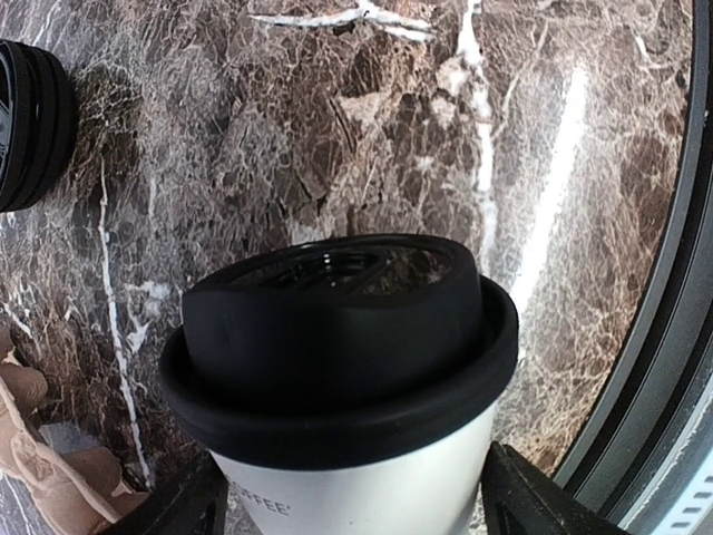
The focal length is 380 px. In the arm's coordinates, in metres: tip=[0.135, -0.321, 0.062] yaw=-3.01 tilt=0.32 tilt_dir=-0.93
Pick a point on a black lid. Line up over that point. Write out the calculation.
Black lid: pixel (310, 362)
Going straight down, the gripper lands at: (376, 389)
Error right in the image ≈ -0.002 m
Error up in the image ≈ 0.045 m
Image right, in the arm's axes = (cos(yaw), sin(yaw)) = (cos(-3.01), sin(-3.01)) = (-0.991, -0.131)
Image up, in the arm's axes = (-sin(yaw), cos(yaw)) = (0.131, -0.991)
Move = error right × image right + error up × image up = -0.002 × (-0.991, -0.131) + 0.045 × (0.131, -0.991) = (0.008, -0.044) m
Target = tip + move = (0.135, -0.321) + (0.008, -0.044) = (0.143, -0.365) m
Distance to move = √(0.008² + (-0.044)²) = 0.045 m
Lined up before the move (within 0.02 m)? 0.045 ≥ 0.02, so no
